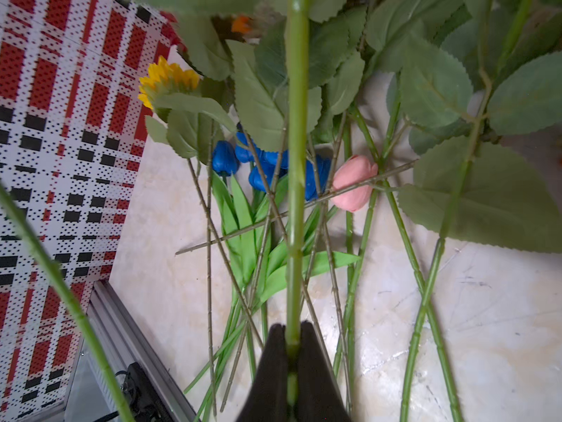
Answer this for the image: pixel column 546, row 88 closer to the camera than pixel column 270, row 272?
=> Yes
What's the camera's distance to pixel column 211, row 180 (cm)?
=> It's 28.3 cm away.
Of the two, pixel column 186, row 400 and pixel column 443, row 282, which one is farther back?
=> Pixel column 186, row 400 is farther.
Is pixel column 488, row 361 at less than 37 cm from the camera?
=> Yes
Range to pixel column 313, row 237 (cm)?
=> Approximately 22.0 cm.
Estimate, in the real 3D scene, the distance from pixel column 186, row 400 to pixel column 443, row 282. (in cm)
=> Close to 34.5 cm.
